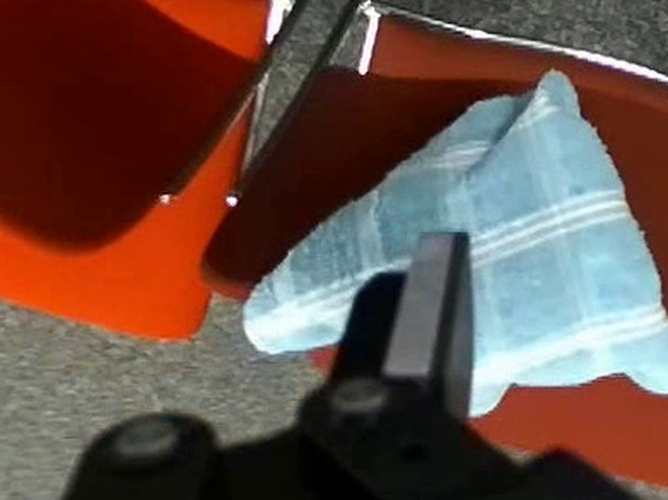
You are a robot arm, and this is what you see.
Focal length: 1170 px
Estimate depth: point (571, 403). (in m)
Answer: Approx. 1.085 metres.
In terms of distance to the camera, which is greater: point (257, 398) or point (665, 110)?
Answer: Point (257, 398).
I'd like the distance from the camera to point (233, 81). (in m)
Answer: Approx. 0.862 metres.
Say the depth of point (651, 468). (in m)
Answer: Approx. 1.113 metres.
